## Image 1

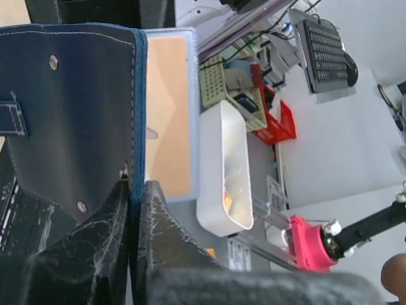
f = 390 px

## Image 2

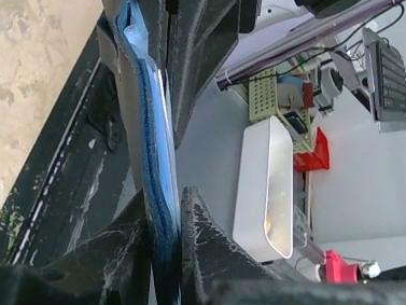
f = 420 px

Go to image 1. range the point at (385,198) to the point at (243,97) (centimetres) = 191
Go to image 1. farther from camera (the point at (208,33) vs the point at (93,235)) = point at (208,33)
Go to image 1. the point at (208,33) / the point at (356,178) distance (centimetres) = 229
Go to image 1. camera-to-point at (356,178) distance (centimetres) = 291
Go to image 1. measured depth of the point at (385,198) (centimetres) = 261
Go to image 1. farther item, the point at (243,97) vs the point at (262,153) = point at (262,153)
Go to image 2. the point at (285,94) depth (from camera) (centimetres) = 112
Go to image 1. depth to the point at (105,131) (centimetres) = 14
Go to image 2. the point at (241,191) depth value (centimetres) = 90
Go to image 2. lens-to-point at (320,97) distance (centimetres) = 156
